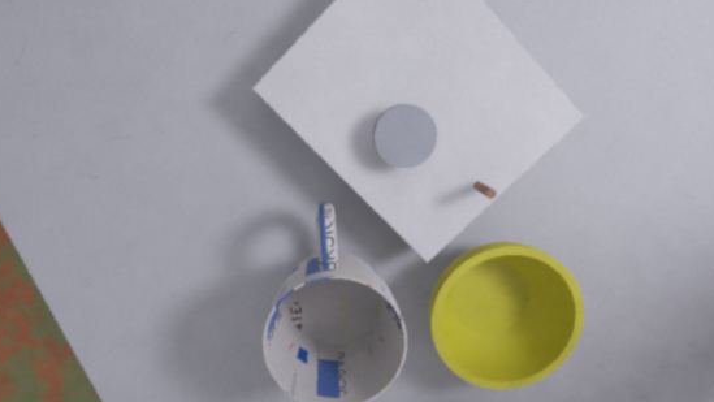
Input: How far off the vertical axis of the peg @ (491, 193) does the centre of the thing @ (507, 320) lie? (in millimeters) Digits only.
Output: 78
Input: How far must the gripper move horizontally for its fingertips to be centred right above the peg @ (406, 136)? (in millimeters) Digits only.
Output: 73
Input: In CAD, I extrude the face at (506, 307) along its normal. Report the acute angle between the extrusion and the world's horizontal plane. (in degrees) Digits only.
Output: 90
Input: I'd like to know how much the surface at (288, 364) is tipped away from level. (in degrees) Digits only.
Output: 87
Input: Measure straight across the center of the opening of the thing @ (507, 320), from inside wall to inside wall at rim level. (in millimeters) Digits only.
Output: 77
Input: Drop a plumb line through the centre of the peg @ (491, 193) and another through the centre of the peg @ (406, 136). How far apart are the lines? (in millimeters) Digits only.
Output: 50
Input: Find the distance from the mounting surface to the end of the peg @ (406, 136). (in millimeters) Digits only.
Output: 15
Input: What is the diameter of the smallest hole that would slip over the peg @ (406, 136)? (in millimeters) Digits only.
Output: 32
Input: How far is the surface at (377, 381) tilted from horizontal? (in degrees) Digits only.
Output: 89
